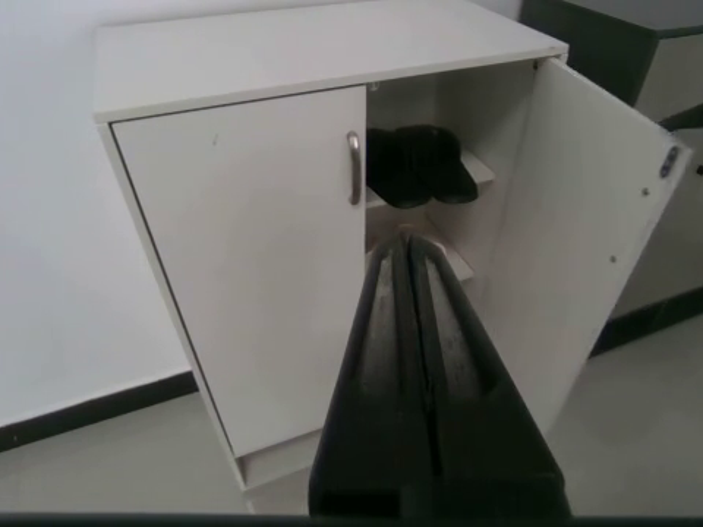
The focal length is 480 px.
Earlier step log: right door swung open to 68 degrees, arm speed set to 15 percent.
**Please report the distance between the lens and the spot at pixel (636, 321). (Unit: cm) No need to be exact.**
120

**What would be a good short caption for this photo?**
Gripper facing a partly open white cabinet

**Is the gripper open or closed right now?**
Closed

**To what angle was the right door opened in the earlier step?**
68 degrees

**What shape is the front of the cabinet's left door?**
Rectangular

